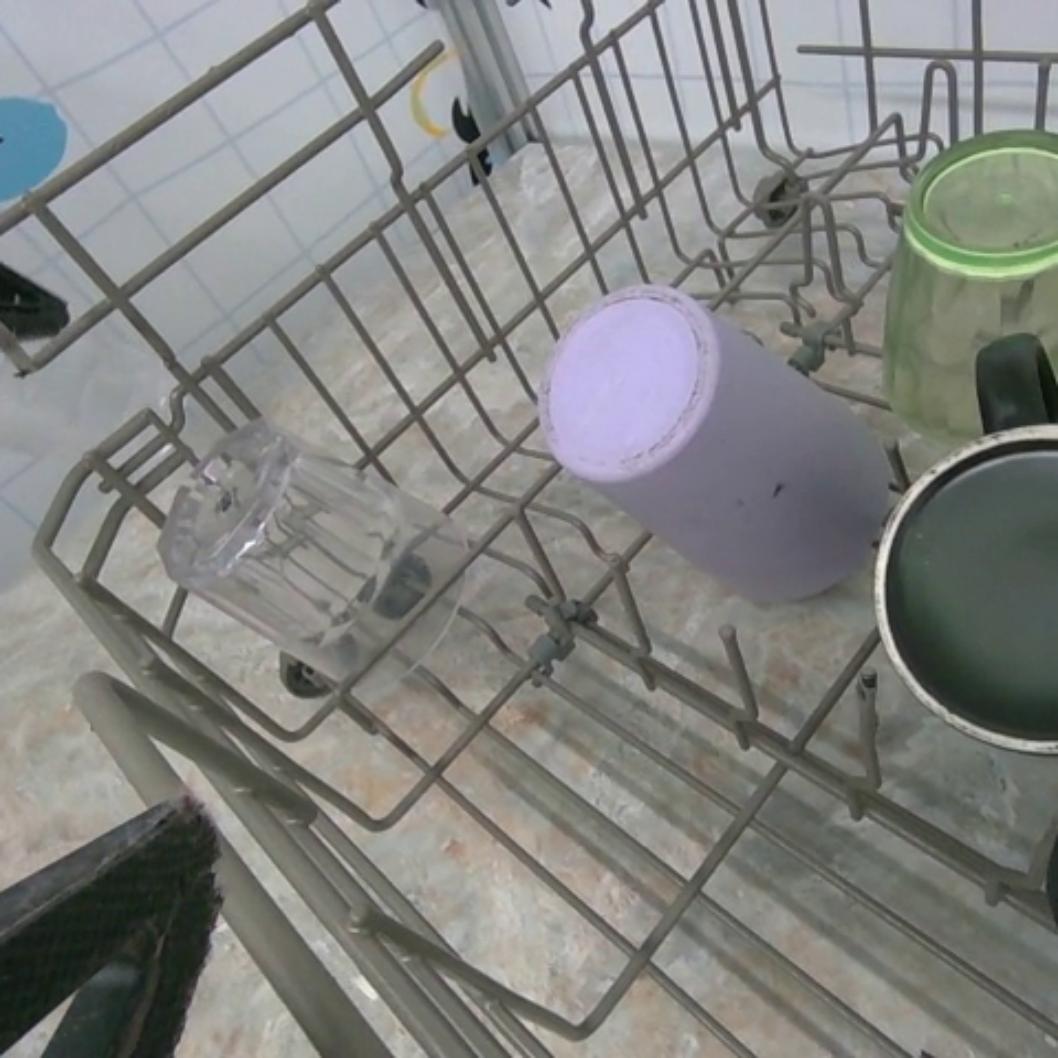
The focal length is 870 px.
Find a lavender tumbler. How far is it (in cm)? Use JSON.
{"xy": [719, 446], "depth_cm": 24.2}
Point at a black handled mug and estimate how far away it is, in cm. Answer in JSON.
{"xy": [1056, 589], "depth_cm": 20.3}
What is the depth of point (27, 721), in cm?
47.1
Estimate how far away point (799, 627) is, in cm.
35.9
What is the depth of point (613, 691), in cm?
36.7
